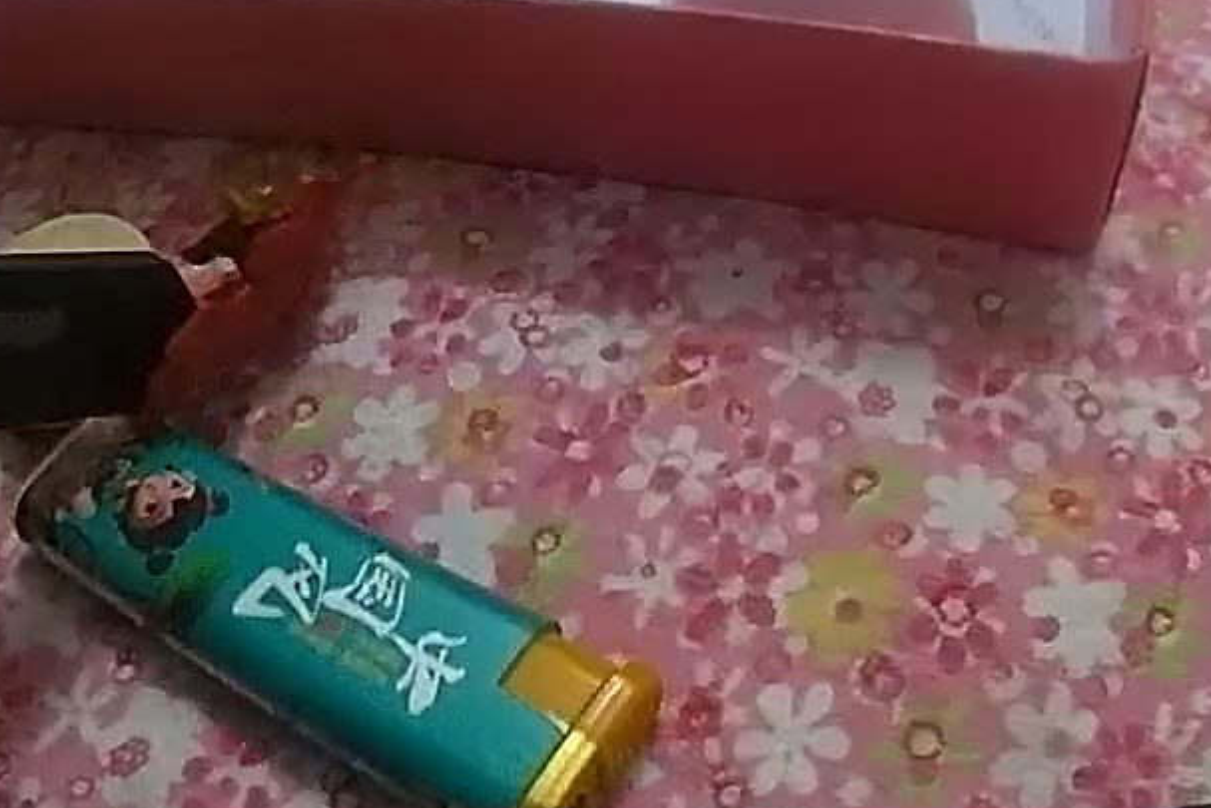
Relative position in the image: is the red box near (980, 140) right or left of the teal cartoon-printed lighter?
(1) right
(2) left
(1) right
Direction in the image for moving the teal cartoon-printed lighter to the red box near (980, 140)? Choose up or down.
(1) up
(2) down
(1) up
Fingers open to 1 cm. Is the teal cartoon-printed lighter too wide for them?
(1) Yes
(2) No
(1) Yes
